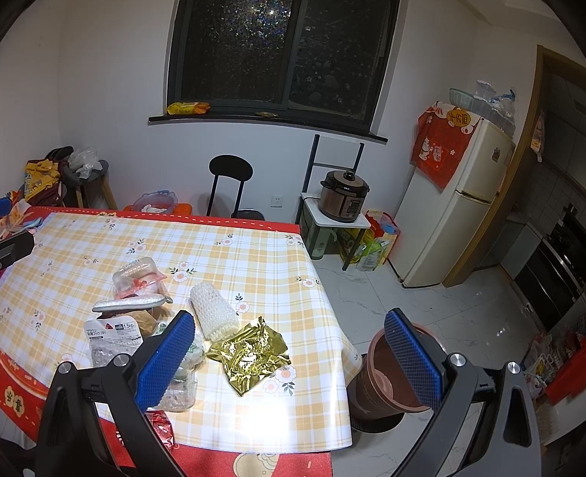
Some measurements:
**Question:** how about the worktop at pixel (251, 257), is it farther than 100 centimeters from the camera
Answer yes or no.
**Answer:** No.

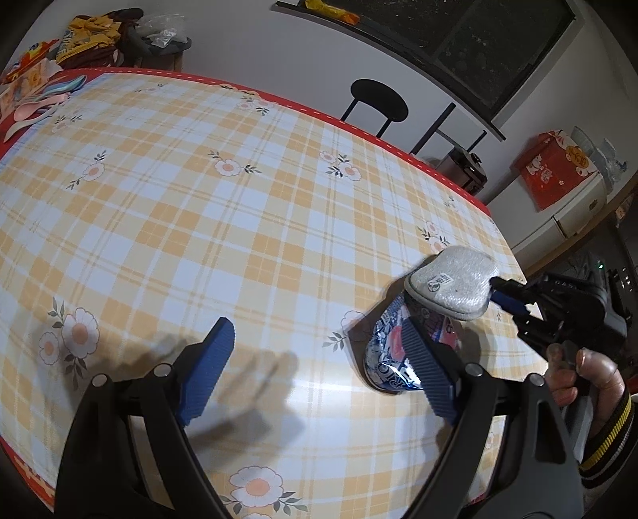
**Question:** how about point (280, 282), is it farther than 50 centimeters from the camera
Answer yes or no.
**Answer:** No.

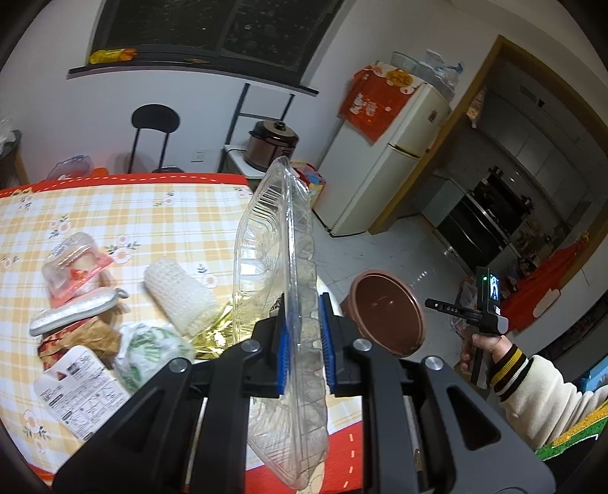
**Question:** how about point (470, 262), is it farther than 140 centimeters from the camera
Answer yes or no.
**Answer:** Yes.

